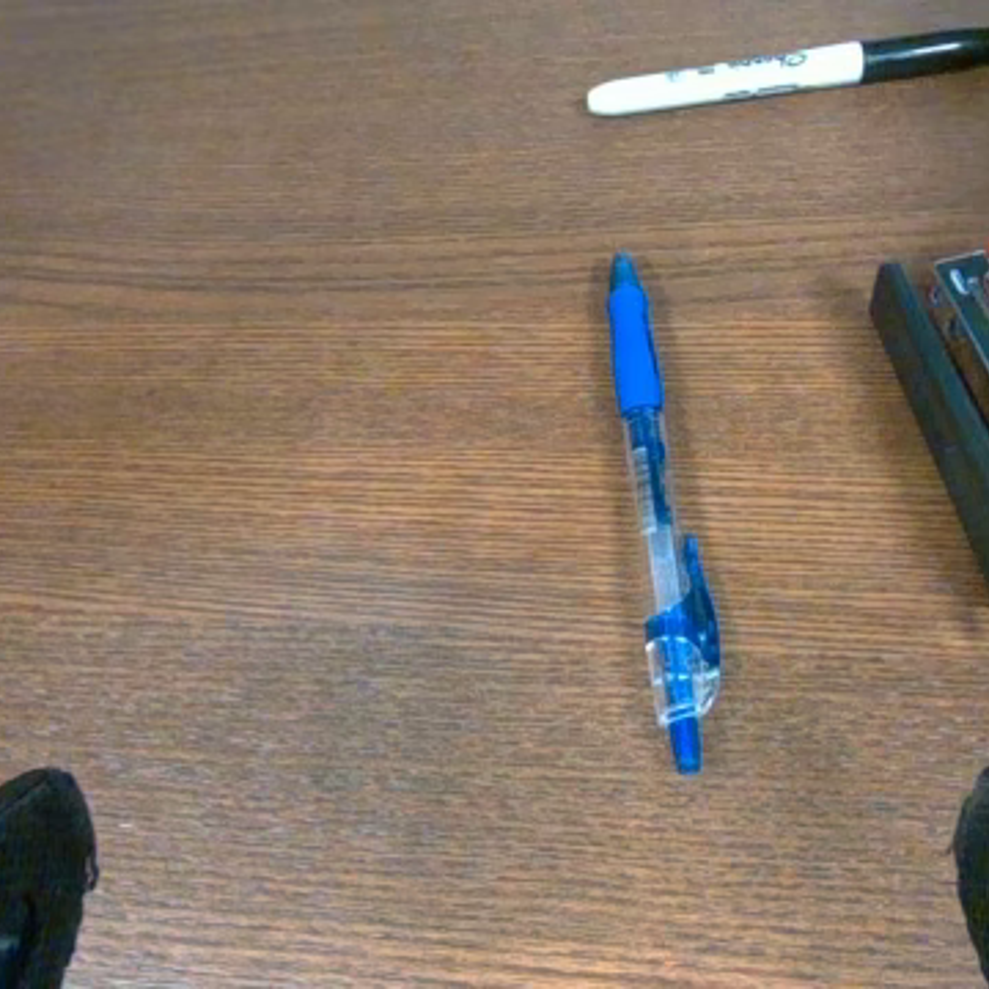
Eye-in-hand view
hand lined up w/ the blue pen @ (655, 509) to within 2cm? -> no
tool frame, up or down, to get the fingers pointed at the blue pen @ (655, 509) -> down
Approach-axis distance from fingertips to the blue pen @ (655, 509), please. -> about 118mm
